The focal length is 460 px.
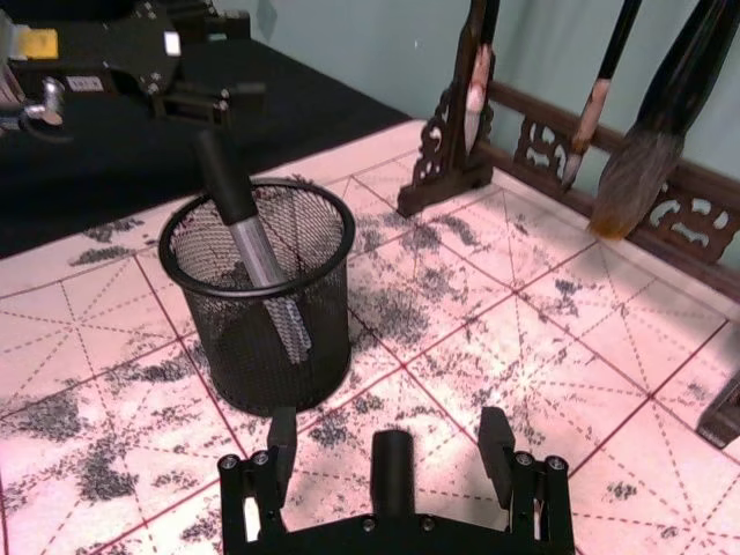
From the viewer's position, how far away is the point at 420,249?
13.78 inches

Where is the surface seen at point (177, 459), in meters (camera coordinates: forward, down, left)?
(0.224, 0.090, 0.096)

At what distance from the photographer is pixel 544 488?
13.7cm

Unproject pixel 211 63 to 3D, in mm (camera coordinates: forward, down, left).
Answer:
(633, -303, 225)

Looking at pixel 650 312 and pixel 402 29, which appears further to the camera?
pixel 402 29

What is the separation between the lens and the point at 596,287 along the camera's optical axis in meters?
0.32

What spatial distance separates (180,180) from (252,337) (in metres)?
0.26

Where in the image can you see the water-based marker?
(393,465)

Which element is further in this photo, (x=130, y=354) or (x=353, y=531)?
(x=130, y=354)

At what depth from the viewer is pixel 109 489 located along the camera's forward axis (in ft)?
0.69

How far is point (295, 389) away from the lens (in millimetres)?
235

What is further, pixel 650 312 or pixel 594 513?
pixel 650 312

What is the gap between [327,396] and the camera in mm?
254

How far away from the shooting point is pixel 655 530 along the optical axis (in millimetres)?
206

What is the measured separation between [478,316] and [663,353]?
11.4cm

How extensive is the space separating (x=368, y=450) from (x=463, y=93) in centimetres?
25.5

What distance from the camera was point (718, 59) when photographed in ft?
0.65

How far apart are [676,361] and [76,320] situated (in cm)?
37.5
